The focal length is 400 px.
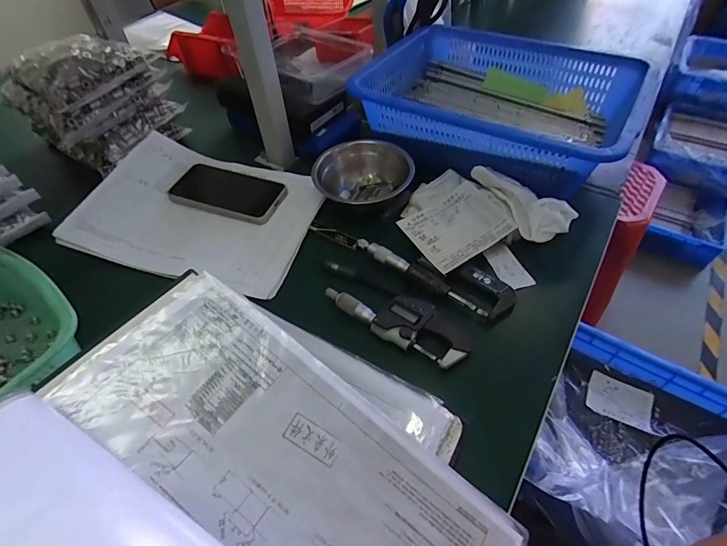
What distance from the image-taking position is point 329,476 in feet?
0.89

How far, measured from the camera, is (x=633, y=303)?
1261 mm

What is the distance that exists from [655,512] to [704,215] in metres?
1.16

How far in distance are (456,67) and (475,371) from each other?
19.61 inches

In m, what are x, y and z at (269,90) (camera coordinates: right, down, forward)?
(-0.118, -0.230, 0.500)

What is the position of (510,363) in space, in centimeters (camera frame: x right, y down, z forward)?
(13.9, 8.5, 37.4)

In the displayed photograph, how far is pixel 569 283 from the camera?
0.44 m

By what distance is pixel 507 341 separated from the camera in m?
0.39

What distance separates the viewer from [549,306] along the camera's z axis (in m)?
0.42

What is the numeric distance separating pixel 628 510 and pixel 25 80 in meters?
1.00

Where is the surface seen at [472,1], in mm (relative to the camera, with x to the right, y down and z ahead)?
(264, -659, 965)

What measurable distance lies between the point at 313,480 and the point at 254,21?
45.9 cm

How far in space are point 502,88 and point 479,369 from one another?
1.386ft

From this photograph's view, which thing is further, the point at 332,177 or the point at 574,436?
the point at 574,436

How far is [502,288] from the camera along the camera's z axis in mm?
422

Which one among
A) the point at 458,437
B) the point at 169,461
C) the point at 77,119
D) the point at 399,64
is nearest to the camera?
the point at 169,461

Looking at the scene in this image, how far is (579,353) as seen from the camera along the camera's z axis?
772 millimetres

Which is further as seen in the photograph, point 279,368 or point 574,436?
point 574,436

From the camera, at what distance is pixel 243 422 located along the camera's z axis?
0.898ft

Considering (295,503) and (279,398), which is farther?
(279,398)

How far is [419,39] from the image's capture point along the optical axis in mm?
620

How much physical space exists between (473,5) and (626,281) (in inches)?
36.56

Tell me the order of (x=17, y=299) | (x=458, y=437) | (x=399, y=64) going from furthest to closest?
(x=399, y=64) > (x=17, y=299) > (x=458, y=437)
